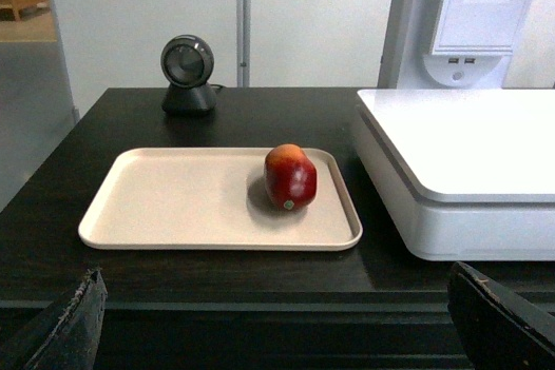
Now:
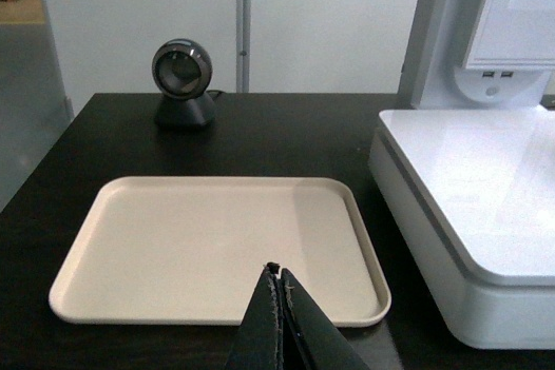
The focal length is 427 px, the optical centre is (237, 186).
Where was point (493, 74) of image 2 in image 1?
[457, 60]
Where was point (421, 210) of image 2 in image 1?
[387, 158]
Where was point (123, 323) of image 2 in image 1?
[141, 249]
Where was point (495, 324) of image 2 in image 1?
[442, 237]
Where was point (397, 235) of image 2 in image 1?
[372, 190]
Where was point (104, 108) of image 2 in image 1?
[117, 99]
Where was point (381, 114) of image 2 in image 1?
[359, 92]
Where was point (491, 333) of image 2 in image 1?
[439, 245]
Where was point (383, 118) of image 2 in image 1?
[361, 95]
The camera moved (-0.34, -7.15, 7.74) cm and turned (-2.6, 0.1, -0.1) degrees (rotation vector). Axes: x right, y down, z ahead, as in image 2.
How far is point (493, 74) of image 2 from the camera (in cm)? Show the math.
Same point in image 1: (457, 60)
Lens distortion: small
Without the rotation = (457, 60) rotated by (2.6, -0.1, 0.1) degrees = (459, 39)
Parallax in y = 39 - 74 = -35 px
Pixels from centre = 39 - 186 = -147 px
Depth = (focal length · move down - pixels from centre · move ahead) / parallax = (427 · (-7.15) - (-147) · 7.74) / (-35) = (-3053.05 - (-1137.78)) / (-35) = -1915.27 / (-35) = 54.7 cm
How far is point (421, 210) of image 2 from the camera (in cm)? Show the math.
Same point in image 1: (387, 158)
Lens distortion: small
Without the rotation = (387, 158) rotated by (2.6, -0.1, 0.1) degrees = (387, 139)
Parallax in y = 139 - 210 = -71 px
Pixels from centre = 139 - 186 = -47 px
Depth = (focal length · move down - pixels from centre · move ahead) / parallax = (427 · (-7.15) - (-47) · 7.74) / (-71) = (-3053.05 - (-363.78)) / (-71) = -2689.27 / (-71) = 37.9 cm
